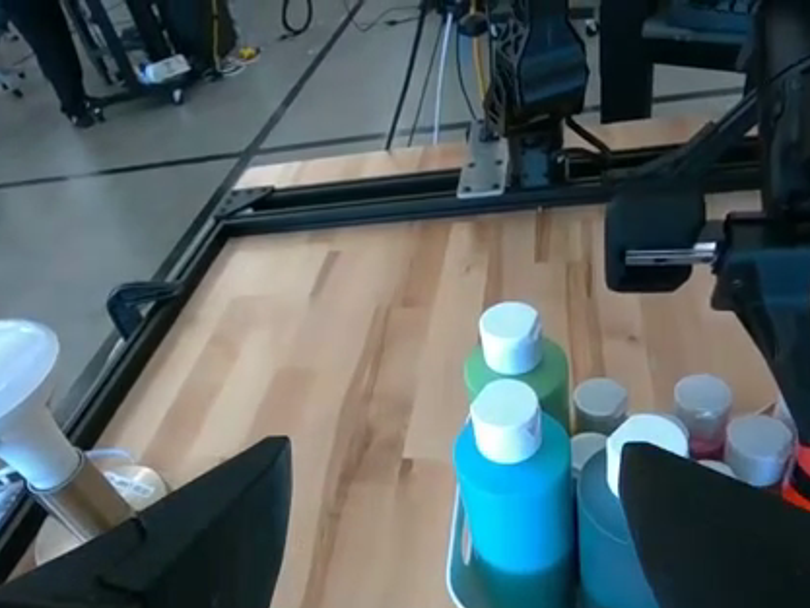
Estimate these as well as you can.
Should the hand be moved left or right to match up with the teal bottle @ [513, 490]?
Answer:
Right
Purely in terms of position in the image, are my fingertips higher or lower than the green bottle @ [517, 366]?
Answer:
Lower
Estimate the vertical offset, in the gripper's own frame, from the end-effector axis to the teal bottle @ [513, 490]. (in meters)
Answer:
Down by 0.08 meters
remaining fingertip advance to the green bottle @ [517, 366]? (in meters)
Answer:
About 0.17 meters
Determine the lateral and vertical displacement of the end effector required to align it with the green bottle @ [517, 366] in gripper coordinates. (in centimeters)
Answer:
Right by 4 centimeters and down by 5 centimeters
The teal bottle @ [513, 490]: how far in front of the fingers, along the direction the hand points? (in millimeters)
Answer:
About 120 millimeters
